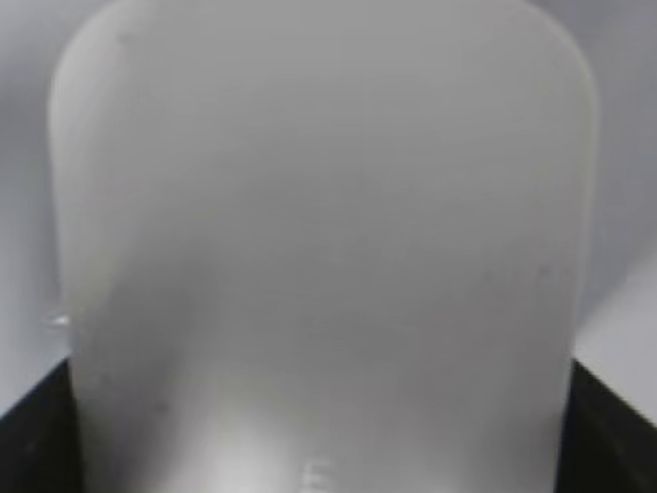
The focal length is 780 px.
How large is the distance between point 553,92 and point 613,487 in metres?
0.04

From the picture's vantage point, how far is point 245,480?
0.315 feet

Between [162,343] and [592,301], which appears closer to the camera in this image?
[162,343]

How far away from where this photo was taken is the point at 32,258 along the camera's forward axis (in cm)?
14.0

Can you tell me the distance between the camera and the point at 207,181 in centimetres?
8.6

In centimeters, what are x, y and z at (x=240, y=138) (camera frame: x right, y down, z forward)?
(-1.0, -1.2, 8.5)

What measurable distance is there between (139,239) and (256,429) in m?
0.03

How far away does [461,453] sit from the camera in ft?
0.31

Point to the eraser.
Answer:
[320,271]

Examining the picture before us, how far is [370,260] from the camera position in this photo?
89 mm

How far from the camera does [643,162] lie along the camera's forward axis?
0.14 meters

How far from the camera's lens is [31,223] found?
0.14 metres

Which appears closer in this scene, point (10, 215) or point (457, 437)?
point (457, 437)

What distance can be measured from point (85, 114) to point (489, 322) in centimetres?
5.1

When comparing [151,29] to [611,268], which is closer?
[151,29]

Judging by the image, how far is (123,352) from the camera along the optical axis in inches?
3.64

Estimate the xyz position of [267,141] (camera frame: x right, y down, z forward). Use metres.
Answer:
(-0.007, -0.011, 0.085)
